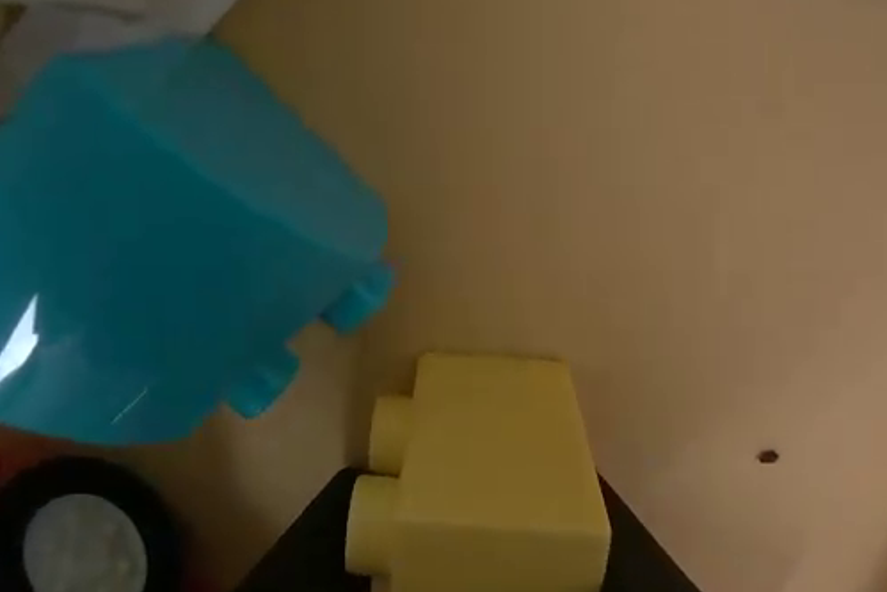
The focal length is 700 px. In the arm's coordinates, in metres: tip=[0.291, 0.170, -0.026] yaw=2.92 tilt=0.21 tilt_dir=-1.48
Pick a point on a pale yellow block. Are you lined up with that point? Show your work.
Pale yellow block: at (498, 511)
Spot straight below the gripper: (463, 500)
Error right in the image ~ 0.005 m
Error up in the image ~ 0.019 m
Image right, in the arm's axes = (cos(yaw), sin(yaw)) = (cos(2.92), sin(2.92)) = (-0.976, 0.220)
Image up, in the arm's axes = (-sin(yaw), cos(yaw)) = (-0.220, -0.976)
Move = error right * image right + error up * image up = 0.005 * (-0.976, 0.220) + 0.019 * (-0.220, -0.976) = (-0.009, -0.017) m
Goal = tip + move = (0.291, 0.170) + (-0.009, -0.017) = (0.282, 0.153) m
Length of the move = sqrt((-0.009)**2 + (-0.017)**2) = 0.019 m
Lined up (within 0.02 m)? 0.019 < 0.02, so yes
